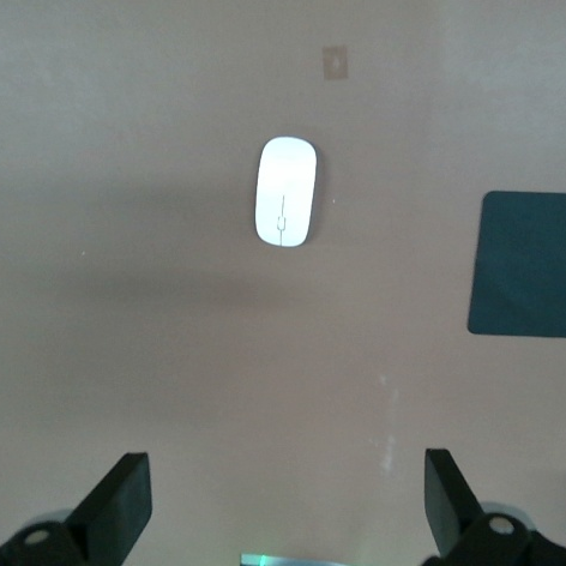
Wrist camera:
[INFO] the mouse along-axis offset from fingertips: 13 inches.
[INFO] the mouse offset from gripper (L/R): 1 inch left.
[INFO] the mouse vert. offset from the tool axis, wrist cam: 6 inches up.
